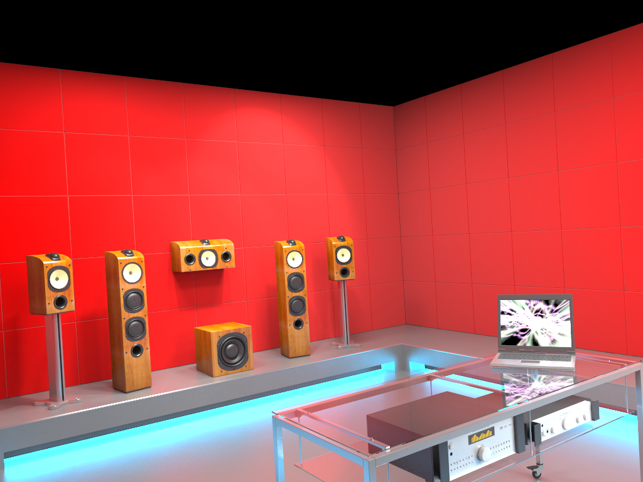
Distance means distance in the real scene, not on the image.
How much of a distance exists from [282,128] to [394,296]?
226 cm

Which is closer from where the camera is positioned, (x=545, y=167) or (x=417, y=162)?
(x=545, y=167)

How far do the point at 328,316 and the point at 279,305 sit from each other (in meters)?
0.85

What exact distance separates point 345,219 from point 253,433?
8.97 ft

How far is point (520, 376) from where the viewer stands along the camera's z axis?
2.28 m

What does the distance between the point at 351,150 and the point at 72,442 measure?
12.5ft

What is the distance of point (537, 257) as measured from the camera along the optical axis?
4.94 m

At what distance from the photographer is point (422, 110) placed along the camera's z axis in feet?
19.6

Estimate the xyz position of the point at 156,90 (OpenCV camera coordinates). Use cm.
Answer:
(-143, -130, 481)

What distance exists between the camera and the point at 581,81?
14.8 ft

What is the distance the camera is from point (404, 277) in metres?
6.36

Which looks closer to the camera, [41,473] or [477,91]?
[41,473]

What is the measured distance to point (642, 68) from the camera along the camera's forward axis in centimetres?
413

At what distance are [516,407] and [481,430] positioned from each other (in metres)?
0.16

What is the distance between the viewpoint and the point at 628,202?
426 cm

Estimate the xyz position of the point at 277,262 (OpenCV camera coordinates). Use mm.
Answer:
(-396, 196, 5047)

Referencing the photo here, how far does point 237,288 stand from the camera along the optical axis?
5.20 metres

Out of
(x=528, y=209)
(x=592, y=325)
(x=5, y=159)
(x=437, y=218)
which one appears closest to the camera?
(x=5, y=159)

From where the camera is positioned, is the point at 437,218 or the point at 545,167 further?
the point at 437,218

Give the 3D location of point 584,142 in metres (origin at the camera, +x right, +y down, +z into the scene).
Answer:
(2.14, -0.80, 4.52)

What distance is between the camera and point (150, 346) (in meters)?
4.73

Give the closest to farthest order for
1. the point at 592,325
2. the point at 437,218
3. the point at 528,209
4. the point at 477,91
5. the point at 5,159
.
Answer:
the point at 5,159
the point at 592,325
the point at 528,209
the point at 477,91
the point at 437,218

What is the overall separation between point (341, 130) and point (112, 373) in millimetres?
3304
